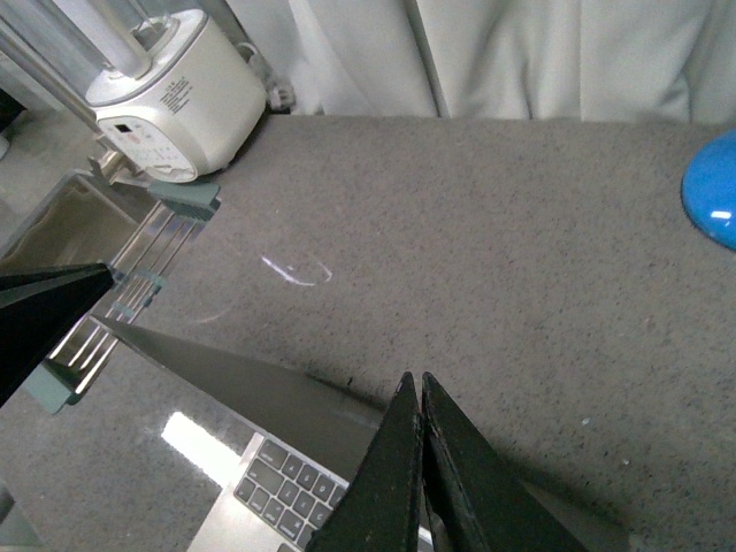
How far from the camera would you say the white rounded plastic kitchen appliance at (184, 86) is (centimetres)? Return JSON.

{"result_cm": 62.0}

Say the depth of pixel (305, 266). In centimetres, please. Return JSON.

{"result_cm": 54.1}

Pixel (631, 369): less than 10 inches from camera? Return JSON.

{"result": false}

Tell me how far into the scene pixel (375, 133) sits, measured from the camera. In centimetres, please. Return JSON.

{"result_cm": 61.9}

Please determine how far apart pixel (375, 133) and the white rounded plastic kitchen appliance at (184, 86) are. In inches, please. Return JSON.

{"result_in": 10.6}

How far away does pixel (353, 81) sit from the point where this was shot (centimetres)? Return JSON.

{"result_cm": 58.7}

